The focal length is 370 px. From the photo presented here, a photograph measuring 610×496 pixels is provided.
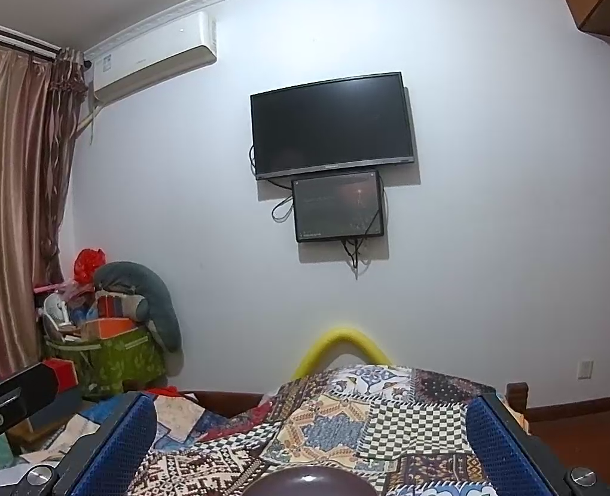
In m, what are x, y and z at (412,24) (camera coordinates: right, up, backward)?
(0.526, 1.142, -1.561)

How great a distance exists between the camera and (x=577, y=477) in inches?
2.14

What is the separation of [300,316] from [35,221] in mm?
1644

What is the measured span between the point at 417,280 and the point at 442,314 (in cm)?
19.6

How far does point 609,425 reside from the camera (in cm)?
121.1

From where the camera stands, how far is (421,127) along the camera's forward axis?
5.170 feet

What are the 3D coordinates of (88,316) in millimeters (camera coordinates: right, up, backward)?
(-1122, -320, -1661)

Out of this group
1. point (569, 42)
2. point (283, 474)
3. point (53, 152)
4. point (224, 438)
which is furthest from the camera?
point (53, 152)

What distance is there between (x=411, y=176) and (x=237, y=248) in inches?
35.07

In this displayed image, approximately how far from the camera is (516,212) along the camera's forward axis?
4.837ft

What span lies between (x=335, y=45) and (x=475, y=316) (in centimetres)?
146.8

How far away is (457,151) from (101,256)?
201.2 cm

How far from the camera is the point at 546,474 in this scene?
59 mm

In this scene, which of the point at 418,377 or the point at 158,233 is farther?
the point at 158,233

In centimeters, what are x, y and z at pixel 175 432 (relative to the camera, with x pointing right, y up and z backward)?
(-41.4, -57.1, -101.1)

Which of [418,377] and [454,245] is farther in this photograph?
[454,245]

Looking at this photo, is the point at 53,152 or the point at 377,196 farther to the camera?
the point at 53,152

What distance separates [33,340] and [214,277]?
1.077m

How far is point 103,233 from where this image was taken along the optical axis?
2027 millimetres

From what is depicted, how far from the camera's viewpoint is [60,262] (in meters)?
1.961

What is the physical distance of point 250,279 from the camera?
179.7 centimetres

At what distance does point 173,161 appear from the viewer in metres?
1.898

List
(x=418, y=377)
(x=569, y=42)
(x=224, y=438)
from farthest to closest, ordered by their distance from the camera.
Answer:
(x=569, y=42) → (x=418, y=377) → (x=224, y=438)
